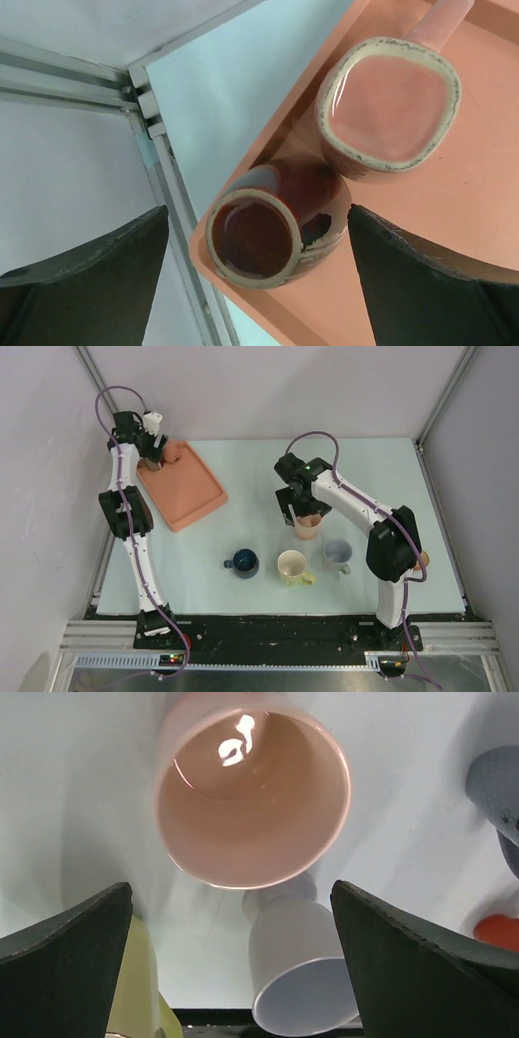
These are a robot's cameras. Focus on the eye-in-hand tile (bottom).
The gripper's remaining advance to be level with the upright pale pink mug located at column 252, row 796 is 0.09 m.
